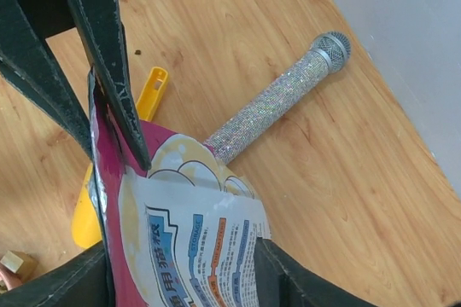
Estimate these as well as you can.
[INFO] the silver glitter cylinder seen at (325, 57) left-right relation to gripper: right
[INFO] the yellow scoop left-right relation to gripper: left
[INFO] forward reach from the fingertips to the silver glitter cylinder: 342 millimetres
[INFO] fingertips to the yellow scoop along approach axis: 163 millimetres
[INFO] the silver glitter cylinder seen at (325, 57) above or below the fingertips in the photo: above
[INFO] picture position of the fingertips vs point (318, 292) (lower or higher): higher
